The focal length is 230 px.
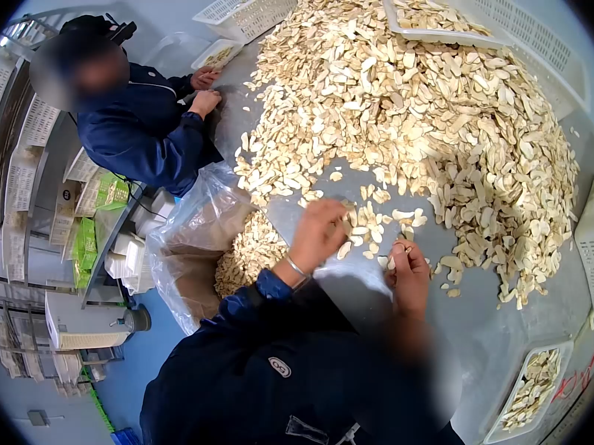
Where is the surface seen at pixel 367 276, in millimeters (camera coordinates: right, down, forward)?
(133, 102, 404)

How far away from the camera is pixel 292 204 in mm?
499

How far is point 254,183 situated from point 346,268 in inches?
11.51

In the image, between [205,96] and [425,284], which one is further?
[205,96]

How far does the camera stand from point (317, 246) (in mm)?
365

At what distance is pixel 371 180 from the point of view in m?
0.44

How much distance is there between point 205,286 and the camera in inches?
34.78

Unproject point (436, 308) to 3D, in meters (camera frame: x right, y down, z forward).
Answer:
(0.261, 0.161, 0.344)

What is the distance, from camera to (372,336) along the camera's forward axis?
0.38 metres

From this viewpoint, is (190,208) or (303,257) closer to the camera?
(303,257)

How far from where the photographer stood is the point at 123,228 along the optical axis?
61.28 inches

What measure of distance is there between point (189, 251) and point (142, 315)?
171.7cm

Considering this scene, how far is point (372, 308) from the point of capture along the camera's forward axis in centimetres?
38.8

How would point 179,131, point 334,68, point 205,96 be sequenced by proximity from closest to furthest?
point 334,68 < point 179,131 < point 205,96

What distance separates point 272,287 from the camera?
0.36 m

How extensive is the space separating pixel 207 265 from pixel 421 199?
889mm

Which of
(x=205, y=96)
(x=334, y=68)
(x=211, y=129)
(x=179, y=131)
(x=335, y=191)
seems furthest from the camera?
(x=211, y=129)

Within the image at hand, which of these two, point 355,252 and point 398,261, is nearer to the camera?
point 398,261

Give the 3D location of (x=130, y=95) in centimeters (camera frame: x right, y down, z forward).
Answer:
(-49.2, -37.6, 45.7)

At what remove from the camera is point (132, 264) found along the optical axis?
131.8cm

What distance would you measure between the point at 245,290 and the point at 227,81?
761 millimetres

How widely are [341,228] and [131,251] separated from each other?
1.60m

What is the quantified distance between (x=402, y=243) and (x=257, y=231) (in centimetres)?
59.7
